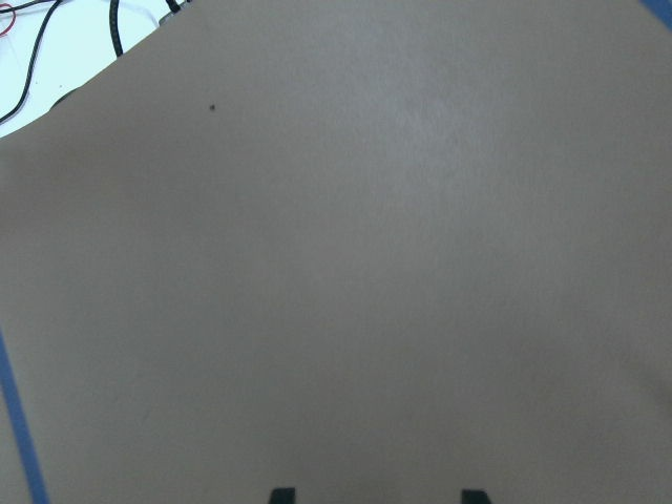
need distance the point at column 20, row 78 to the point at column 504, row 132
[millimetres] My estimate is 502 mm.
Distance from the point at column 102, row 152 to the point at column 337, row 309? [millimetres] I get 187 mm.
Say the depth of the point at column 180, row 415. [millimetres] The depth is 249 mm.
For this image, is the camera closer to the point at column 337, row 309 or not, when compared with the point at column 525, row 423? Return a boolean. false
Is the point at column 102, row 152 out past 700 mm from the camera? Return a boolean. false
